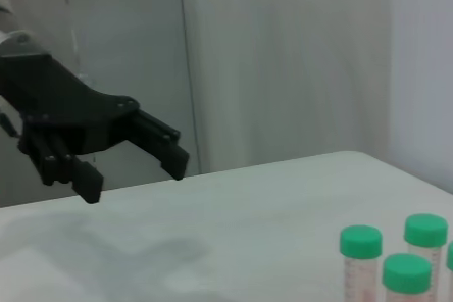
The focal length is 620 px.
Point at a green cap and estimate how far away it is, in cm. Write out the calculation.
Pixel: (408, 272)
Opposite edges: (384, 274), (431, 274)
Size in the image = 431 - 384 = 47 px
True size ≈ 2.0 cm
Depth = focal length × true size / size in the image = 620 × 2.0 / 47 = 26.4 cm
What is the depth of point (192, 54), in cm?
158.0
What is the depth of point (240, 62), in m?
1.263
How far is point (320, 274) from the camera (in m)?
0.539
